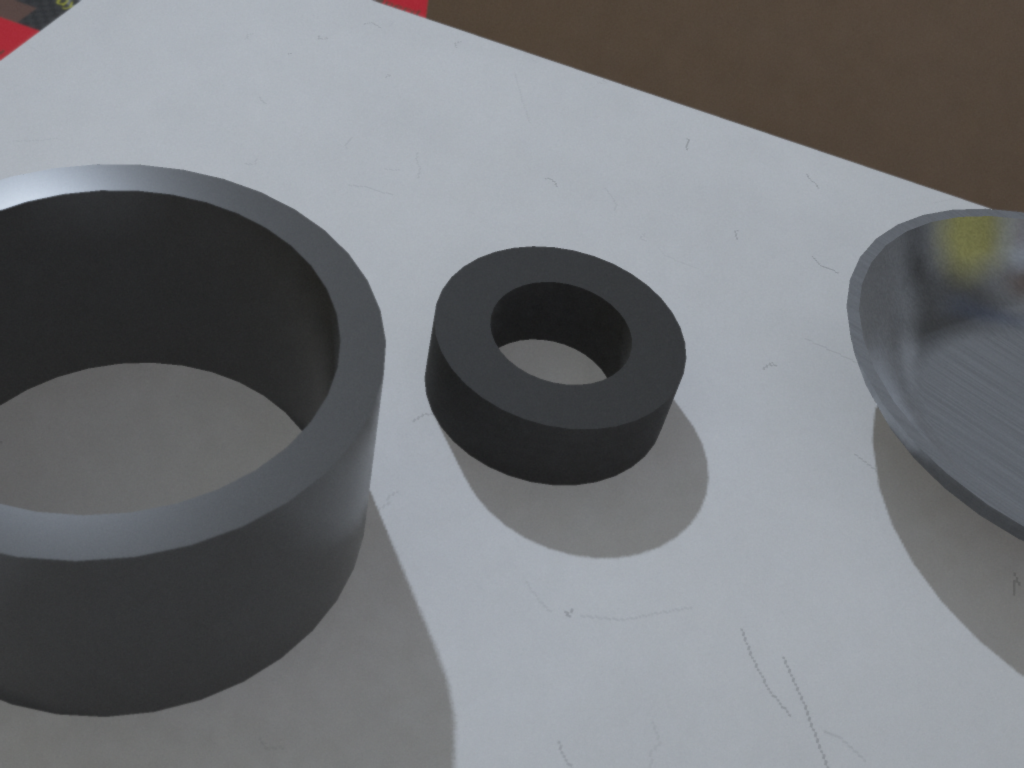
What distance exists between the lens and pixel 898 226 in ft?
0.969

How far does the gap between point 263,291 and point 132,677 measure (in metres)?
0.079

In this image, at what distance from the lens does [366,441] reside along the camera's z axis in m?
0.198

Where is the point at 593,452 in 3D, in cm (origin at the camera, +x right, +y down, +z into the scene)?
(1.7, 1.4, 24.5)

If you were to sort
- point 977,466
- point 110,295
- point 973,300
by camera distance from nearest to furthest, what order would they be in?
1. point 110,295
2. point 977,466
3. point 973,300

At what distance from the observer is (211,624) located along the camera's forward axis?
0.189m

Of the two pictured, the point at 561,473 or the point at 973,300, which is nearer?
the point at 561,473

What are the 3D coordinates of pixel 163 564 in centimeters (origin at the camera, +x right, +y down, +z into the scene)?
(-5.2, 2.7, 17.1)

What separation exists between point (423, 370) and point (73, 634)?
10.8cm

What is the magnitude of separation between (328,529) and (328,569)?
14mm

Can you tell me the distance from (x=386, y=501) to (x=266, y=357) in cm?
4.0

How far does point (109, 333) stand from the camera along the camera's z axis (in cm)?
24.7

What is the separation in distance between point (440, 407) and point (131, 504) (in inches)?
2.65

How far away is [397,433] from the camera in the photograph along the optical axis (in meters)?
0.254

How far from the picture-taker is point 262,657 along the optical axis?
0.681 ft

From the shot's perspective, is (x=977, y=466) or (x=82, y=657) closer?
(x=82, y=657)

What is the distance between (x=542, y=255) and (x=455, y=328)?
3.4 centimetres

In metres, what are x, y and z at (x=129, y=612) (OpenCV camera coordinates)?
(-0.059, 0.035, 0.178)

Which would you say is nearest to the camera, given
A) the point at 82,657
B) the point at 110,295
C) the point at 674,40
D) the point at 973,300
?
the point at 82,657

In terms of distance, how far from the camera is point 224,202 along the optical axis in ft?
0.732

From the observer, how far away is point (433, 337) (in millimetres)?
253

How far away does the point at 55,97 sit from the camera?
1.029 ft
